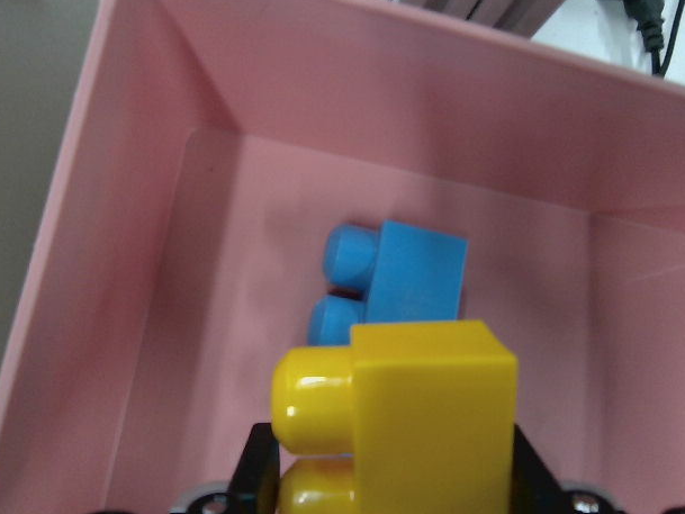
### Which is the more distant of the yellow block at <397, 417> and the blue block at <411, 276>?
The blue block.

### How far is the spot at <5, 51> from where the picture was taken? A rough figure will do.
0.25 m.

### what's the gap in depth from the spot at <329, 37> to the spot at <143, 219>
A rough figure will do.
0.04 m.

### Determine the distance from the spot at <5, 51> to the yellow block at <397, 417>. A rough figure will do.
0.25 m.

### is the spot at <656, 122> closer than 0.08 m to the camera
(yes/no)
No.

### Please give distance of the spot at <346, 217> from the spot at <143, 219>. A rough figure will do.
0.09 m.

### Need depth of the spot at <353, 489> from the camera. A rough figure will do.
0.13 m.

